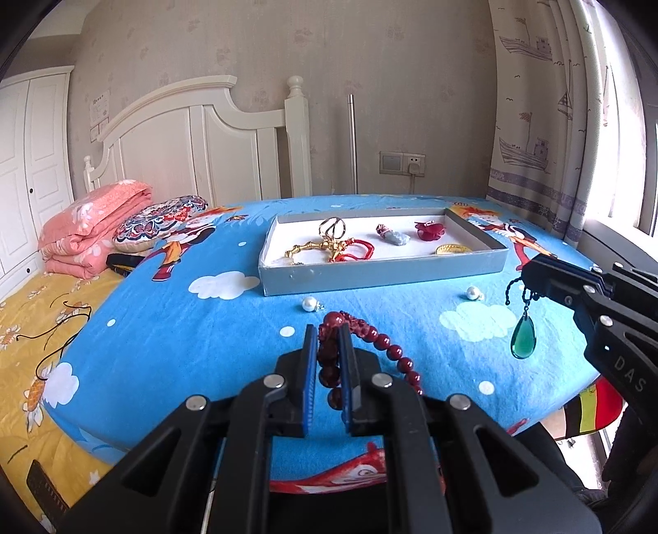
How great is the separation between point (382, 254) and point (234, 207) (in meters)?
0.386

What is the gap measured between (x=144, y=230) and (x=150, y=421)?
68.0 centimetres

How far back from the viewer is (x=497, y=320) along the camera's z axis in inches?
7.68

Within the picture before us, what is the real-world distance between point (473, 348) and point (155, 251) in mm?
476

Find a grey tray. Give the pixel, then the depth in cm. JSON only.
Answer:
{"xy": [383, 275], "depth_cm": 24.9}

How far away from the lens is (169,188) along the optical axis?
0.989 metres

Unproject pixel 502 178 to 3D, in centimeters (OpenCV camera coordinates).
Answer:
(51.3, -27.2, 58.4)

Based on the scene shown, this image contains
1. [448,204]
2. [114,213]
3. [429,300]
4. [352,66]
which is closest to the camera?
[429,300]

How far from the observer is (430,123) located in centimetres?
77.1

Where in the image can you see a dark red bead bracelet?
(389, 351)

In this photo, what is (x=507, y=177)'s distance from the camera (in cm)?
56.2

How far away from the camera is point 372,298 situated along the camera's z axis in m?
0.240

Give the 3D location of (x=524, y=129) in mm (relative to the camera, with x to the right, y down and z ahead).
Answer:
(544, -390, 459)

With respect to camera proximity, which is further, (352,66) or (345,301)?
(352,66)

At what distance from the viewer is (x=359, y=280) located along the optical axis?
0.818ft

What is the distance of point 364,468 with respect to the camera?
106 millimetres

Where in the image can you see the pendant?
(523, 339)

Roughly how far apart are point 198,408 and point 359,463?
3.89 inches

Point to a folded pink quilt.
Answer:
(91, 226)

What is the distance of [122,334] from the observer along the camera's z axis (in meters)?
0.193

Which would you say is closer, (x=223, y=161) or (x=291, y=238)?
(x=291, y=238)
